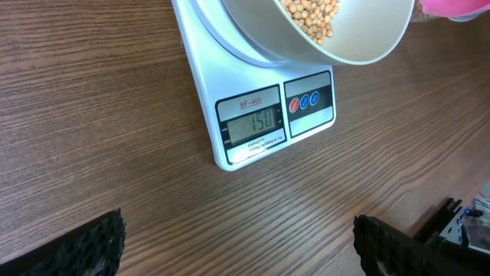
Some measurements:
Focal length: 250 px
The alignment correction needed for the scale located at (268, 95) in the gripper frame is 2.0 centimetres right and 1.0 centimetres up.
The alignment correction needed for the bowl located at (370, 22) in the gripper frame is 10.2 centimetres right and 6.9 centimetres up.
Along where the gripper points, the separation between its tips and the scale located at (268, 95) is 14.2 centimetres.
